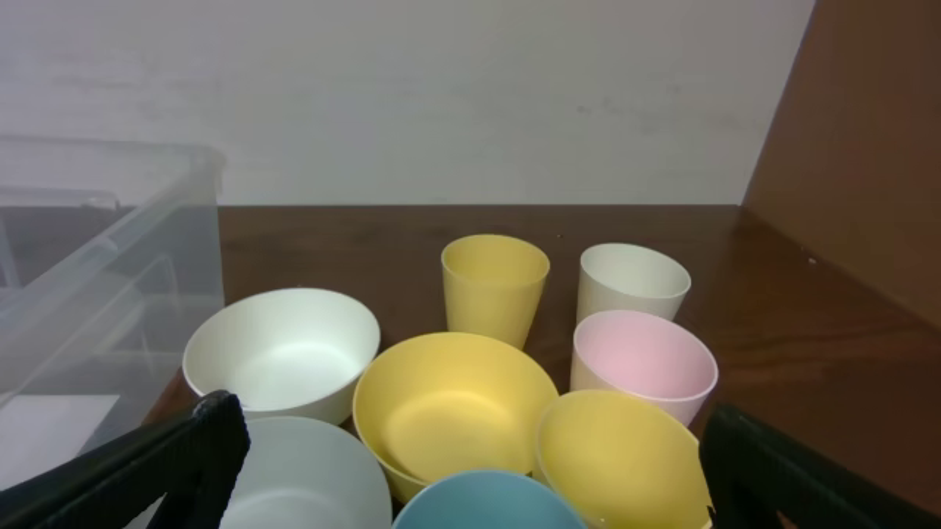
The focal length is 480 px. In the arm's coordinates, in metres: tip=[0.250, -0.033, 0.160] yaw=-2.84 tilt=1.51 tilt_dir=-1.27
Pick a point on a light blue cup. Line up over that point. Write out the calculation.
Light blue cup: pixel (481, 498)
Where the gripper would land: below the image
Error right in the image: about 0.008 m
Error up in the image: about 0.058 m
Image right, in the arm's axes = (cos(yaw), sin(yaw)) = (cos(-2.84), sin(-2.84)) = (-0.955, -0.297)
Image up, in the arm's axes = (-sin(yaw), cos(yaw)) = (0.297, -0.955)
Move = error right * image right + error up * image up = 0.008 * (-0.955, -0.297) + 0.058 * (0.297, -0.955) = (0.010, -0.058) m
New position = tip + move = (0.250, -0.033) + (0.010, -0.058) = (0.260, -0.091) m
Distance to move = sqrt(0.010^2 + (-0.058)^2) = 0.059 m
Lined up already (within 0.02 m)? 0.059 >= 0.02, so no
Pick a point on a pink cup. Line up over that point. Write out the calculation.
Pink cup: pixel (641, 357)
Where the gripper would land: below the image
Error right in the image: about 0.113 m
Error up in the image: about 0.176 m
Image right, in the arm's axes = (cos(yaw), sin(yaw)) = (cos(-2.84), sin(-2.84)) = (-0.955, -0.297)
Image up, in the arm's axes = (-sin(yaw), cos(yaw)) = (0.297, -0.955)
Move = error right * image right + error up * image up = 0.113 * (-0.955, -0.297) + 0.176 * (0.297, -0.955) = (-0.056, -0.202) m
New position = tip + move = (0.250, -0.033) + (-0.056, -0.202) = (0.194, -0.235) m
Distance to move = sqrt((-0.056)^2 + (-0.202)^2) = 0.210 m
Lined up already (within 0.02 m)? 0.210 >= 0.02, so no
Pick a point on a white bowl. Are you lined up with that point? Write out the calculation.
White bowl: pixel (283, 350)
Where the gripper would land: below the image
Error right in the image: about -0.136 m
Error up in the image: about 0.215 m
Image right, in the arm's axes = (cos(yaw), sin(yaw)) = (cos(-2.84), sin(-2.84)) = (-0.955, -0.297)
Image up, in the arm's axes = (-sin(yaw), cos(yaw)) = (0.297, -0.955)
Move = error right * image right + error up * image up = -0.136 * (-0.955, -0.297) + 0.215 * (0.297, -0.955) = (0.194, -0.165) m
New position = tip + move = (0.250, -0.033) + (0.194, -0.165) = (0.444, -0.198) m
Distance to move = sqrt(0.194^2 + (-0.165)^2) = 0.255 m
Lined up (within 0.02 m)? 0.255 >= 0.02, so no
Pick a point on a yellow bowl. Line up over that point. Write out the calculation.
Yellow bowl: pixel (456, 394)
Where the gripper would land: below the image
Error right in the image: about -0.006 m
Error up in the image: about 0.184 m
Image right, in the arm's axes = (cos(yaw), sin(yaw)) = (cos(-2.84), sin(-2.84)) = (-0.955, -0.297)
Image up, in the arm's axes = (-sin(yaw), cos(yaw)) = (0.297, -0.955)
Move = error right * image right + error up * image up = -0.006 * (-0.955, -0.297) + 0.184 * (0.297, -0.955) = (0.060, -0.174) m
New position = tip + move = (0.250, -0.033) + (0.060, -0.174) = (0.310, -0.207) m
Distance to move = sqrt(0.060^2 + (-0.174)^2) = 0.184 m
Lined up already (within 0.02 m)? 0.184 >= 0.02, so no
